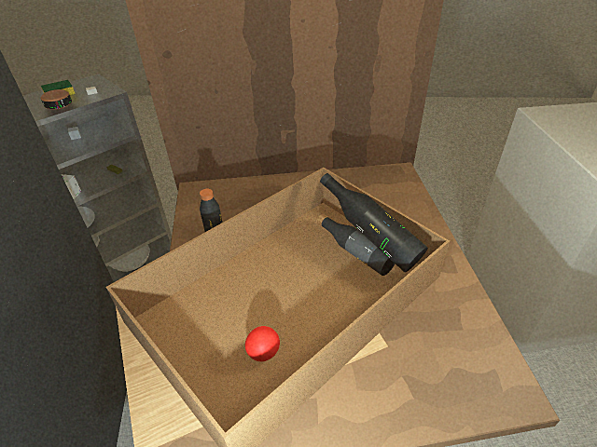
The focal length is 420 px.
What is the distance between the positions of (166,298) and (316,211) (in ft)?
1.494

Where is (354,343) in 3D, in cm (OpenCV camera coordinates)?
(11.0, 23.3, 81.9)

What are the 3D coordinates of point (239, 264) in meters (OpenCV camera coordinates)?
(-0.144, 0.102, 1.049)

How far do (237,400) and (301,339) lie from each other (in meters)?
0.174

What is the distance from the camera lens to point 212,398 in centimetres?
80.0

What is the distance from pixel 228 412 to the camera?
77.9cm

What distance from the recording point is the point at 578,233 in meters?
1.254

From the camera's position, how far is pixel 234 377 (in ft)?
2.718

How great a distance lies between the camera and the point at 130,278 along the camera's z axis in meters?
0.881

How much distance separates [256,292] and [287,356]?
0.592ft

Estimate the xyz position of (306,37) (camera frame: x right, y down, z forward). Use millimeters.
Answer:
(20, -470, 1074)

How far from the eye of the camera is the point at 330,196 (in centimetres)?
117.9

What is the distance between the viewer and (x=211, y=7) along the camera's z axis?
100.7 centimetres

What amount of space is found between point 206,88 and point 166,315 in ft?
1.928

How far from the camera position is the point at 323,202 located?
48.05 inches

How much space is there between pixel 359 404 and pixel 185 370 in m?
0.344

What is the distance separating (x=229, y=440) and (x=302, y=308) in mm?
346

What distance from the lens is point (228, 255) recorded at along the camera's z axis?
1052 millimetres
